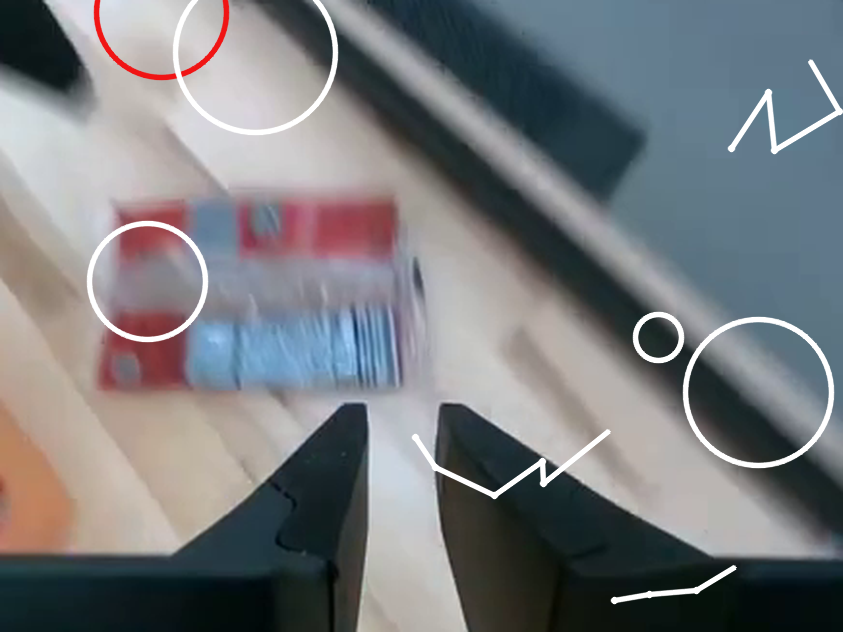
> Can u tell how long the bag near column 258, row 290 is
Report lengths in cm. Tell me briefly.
close to 17.0 cm
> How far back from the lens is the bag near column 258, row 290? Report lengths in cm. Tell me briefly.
34.3 cm from the camera.
